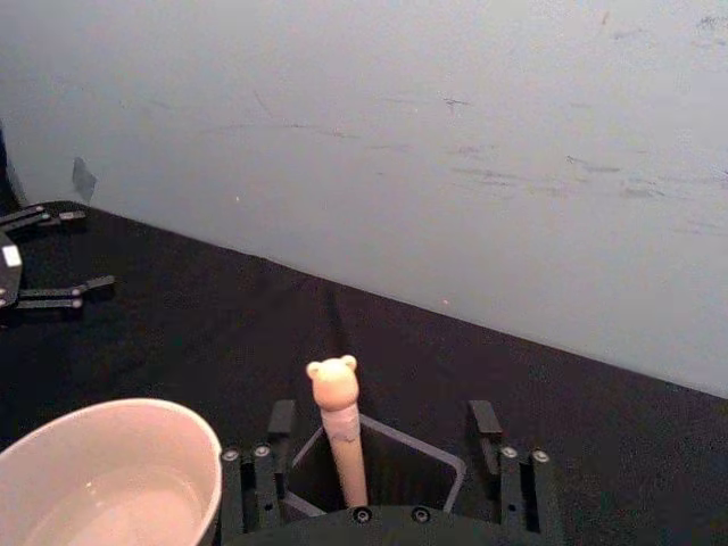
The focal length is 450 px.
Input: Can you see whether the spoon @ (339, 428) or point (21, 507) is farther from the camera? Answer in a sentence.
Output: That would be point (21, 507).
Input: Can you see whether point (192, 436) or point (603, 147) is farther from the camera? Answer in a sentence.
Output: That would be point (603, 147).
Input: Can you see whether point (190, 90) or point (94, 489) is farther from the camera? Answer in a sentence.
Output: That would be point (190, 90).
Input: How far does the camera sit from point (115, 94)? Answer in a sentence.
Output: That's 60.2 cm.
